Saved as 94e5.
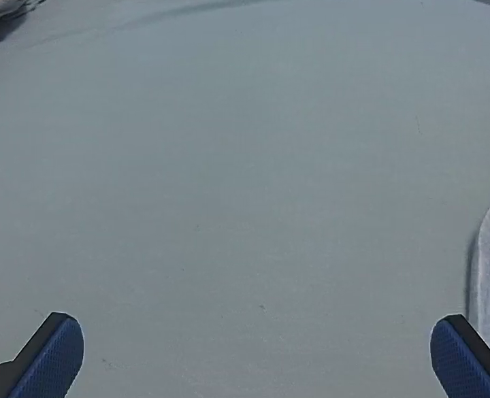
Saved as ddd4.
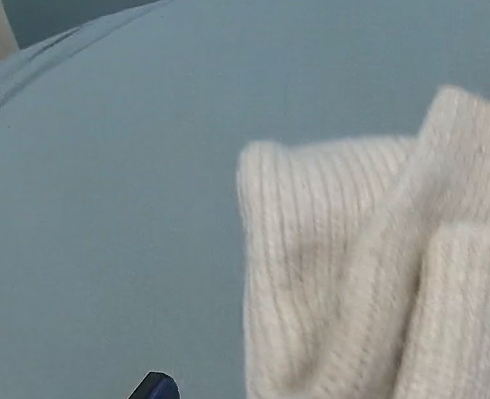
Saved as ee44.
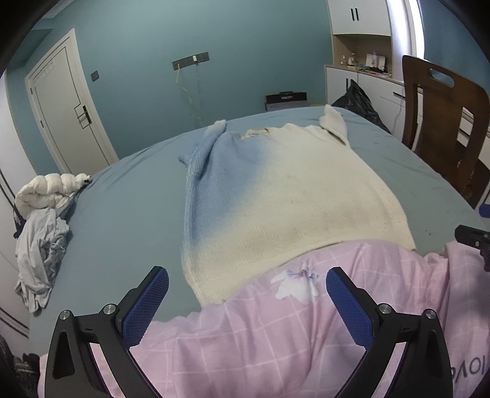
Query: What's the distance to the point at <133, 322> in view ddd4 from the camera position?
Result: 30.7 centimeters
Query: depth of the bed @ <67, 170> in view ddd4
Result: 44.4 centimeters
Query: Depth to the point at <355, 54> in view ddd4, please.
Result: 49.7 centimeters
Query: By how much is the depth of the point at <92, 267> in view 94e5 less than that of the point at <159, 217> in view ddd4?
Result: 12.1 centimeters
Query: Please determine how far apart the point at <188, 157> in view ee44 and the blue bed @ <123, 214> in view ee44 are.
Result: 32.6 centimeters
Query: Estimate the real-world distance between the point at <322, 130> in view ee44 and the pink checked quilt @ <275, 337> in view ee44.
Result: 77.0 centimeters
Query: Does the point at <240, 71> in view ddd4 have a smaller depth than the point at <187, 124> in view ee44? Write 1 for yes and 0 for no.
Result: 1
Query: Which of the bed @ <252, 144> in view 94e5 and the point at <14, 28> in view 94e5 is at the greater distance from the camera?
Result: The point at <14, 28> in view 94e5
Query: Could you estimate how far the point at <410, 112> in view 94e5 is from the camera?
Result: 35.8 centimeters
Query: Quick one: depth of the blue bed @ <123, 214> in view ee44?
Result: 53.5 centimeters
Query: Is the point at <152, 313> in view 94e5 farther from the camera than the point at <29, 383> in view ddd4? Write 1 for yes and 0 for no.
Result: 0
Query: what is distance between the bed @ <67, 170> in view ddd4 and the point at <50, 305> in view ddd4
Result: 17.1 centimeters
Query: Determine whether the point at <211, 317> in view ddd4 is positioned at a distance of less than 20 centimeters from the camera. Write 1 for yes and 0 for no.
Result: 0
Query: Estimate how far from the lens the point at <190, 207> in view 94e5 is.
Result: 28.3 centimeters
